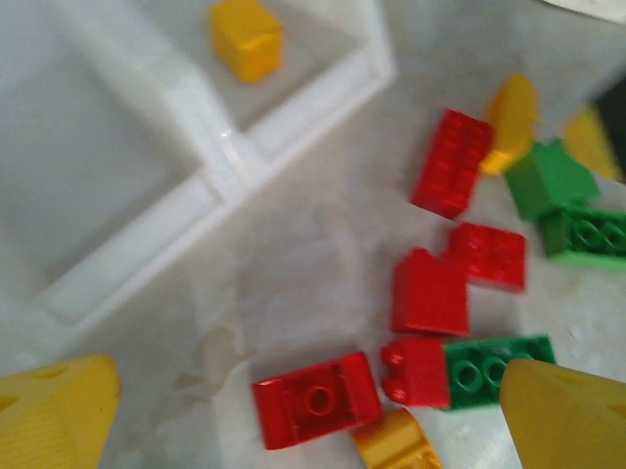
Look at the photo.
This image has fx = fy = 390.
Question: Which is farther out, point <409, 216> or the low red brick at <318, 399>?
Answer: Point <409, 216>

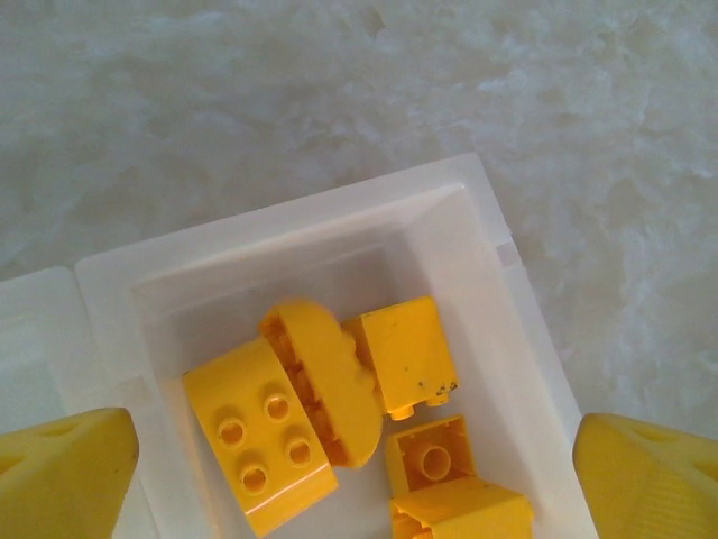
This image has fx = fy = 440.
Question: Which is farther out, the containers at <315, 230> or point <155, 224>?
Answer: Point <155, 224>

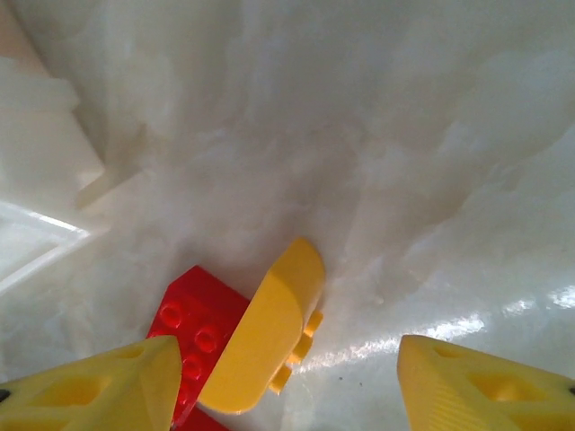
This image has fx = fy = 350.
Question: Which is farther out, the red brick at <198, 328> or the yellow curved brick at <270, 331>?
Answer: The red brick

